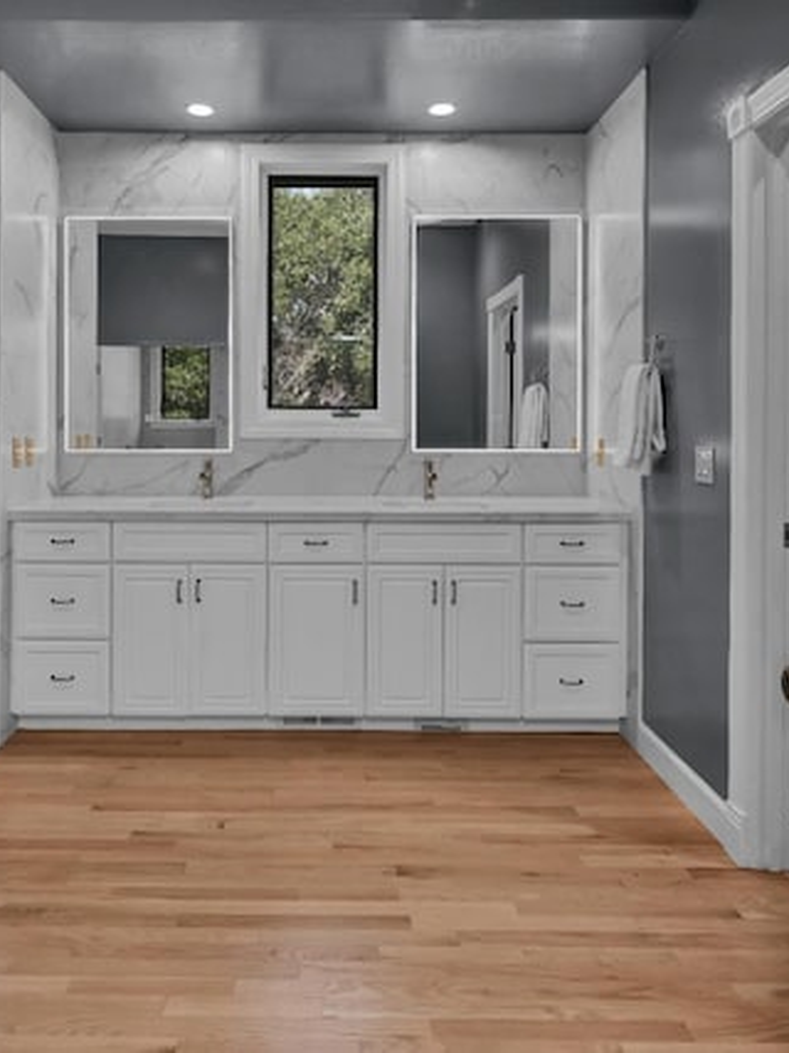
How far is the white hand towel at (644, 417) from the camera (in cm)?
379.9
